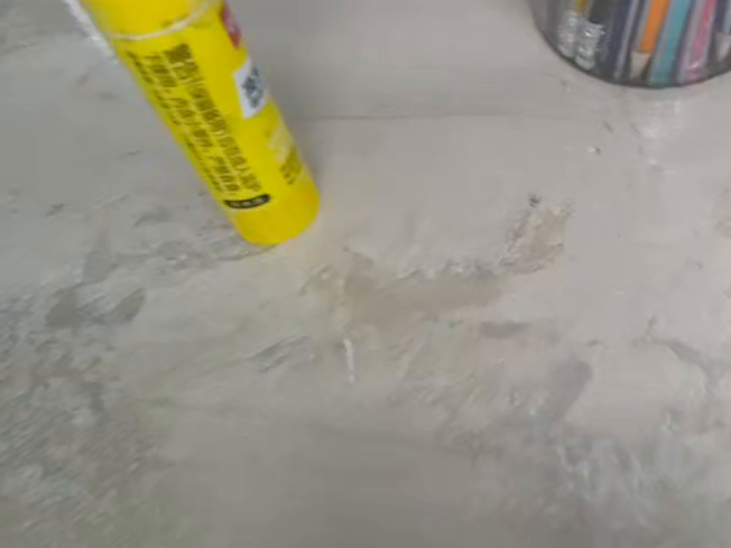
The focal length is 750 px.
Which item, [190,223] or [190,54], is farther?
[190,223]

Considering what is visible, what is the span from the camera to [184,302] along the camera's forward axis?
0.743 feet

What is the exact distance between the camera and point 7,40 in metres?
0.309

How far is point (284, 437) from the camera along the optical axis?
19.6 cm

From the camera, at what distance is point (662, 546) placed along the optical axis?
0.154 m

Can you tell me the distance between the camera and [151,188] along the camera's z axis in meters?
0.253

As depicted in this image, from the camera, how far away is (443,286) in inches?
8.05

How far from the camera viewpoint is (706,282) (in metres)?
0.181

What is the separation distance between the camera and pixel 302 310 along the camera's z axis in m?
0.214

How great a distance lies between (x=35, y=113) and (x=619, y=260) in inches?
7.63

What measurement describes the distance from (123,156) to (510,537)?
16.4 centimetres

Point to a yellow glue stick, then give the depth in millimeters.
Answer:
(177, 42), 175 millimeters

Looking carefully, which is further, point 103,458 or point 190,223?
point 190,223

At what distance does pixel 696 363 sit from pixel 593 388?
0.026 meters

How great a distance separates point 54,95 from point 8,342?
0.088 m

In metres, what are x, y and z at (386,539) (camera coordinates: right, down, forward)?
(0.007, 0.054, 0.176)

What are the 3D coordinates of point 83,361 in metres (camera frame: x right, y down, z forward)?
(-0.065, 0.020, 0.225)
